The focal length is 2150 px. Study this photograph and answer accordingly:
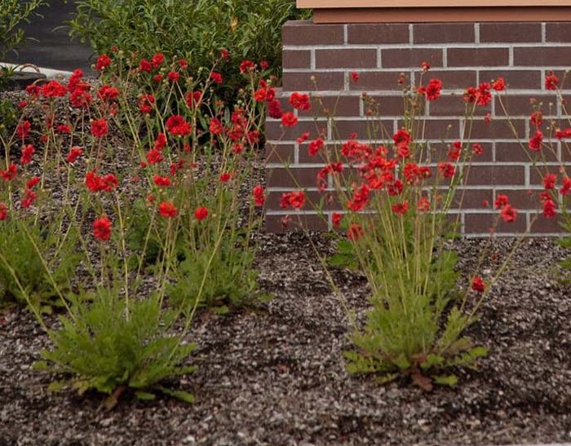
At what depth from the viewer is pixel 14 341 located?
307 inches

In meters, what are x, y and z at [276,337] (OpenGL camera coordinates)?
(-0.03, -0.41, -7.66)

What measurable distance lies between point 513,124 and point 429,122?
0.39 meters

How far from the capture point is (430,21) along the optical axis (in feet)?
33.0

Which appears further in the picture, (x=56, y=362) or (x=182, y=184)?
(x=182, y=184)

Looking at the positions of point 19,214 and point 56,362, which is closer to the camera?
point 56,362

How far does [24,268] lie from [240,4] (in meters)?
5.71

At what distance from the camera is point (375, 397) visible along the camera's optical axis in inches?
268

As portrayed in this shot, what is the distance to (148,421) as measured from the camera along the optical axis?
6.57 meters

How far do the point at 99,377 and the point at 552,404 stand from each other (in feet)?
4.69

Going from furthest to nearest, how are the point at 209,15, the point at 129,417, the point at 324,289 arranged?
the point at 209,15
the point at 324,289
the point at 129,417

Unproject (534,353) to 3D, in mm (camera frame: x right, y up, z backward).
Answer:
(866, -454, -7489)

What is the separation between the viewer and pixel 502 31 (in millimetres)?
10037

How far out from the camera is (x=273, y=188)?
33.9 ft

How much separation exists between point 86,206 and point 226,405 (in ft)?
6.87

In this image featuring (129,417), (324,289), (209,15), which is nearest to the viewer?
(129,417)

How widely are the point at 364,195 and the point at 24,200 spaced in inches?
62.3

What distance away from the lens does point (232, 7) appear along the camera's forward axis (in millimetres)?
13436

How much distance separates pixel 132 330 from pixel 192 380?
0.42 meters

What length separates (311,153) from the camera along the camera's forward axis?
7.14 meters

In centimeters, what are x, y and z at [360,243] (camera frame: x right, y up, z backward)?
(29, -8, -848)

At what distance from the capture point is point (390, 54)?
33.1ft
